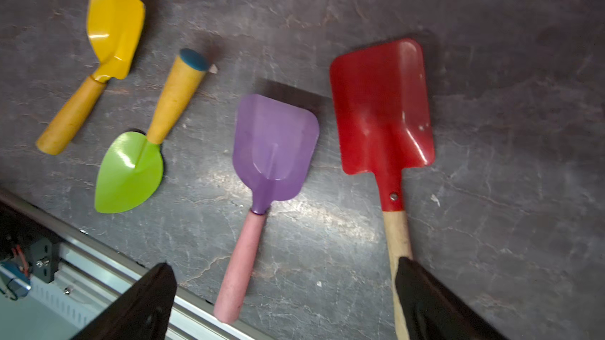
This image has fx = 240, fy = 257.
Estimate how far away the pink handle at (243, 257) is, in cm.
21.0
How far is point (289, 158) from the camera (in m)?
0.215
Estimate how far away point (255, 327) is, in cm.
25.6
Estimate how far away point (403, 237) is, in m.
0.179
